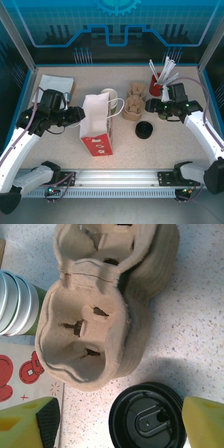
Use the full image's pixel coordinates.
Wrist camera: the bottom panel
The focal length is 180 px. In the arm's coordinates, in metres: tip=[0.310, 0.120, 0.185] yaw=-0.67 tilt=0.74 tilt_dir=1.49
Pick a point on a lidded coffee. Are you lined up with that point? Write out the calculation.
Lidded coffee: pixel (146, 422)
Spot straight below the gripper: (177, 378)
Error right in the picture ~ -0.031 m
Error up in the picture ~ -0.050 m
Picture right, in the arm's axes = (cos(yaw), sin(yaw)) = (cos(-0.67), sin(-0.67)) = (0.784, -0.621)
Picture up, in the arm's axes = (-sin(yaw), cos(yaw)) = (0.621, 0.784)
Move = error right * picture right + error up * picture up = -0.031 * (0.784, -0.621) + (-0.050) * (0.621, 0.784) = (-0.055, -0.020) m
New position = tip + move = (0.310, 0.120) + (-0.055, -0.020) = (0.255, 0.100) m
Distance to move = sqrt((-0.055)**2 + (-0.020)**2) = 0.059 m
Lined up (within 0.02 m)? 0.059 >= 0.02, so no
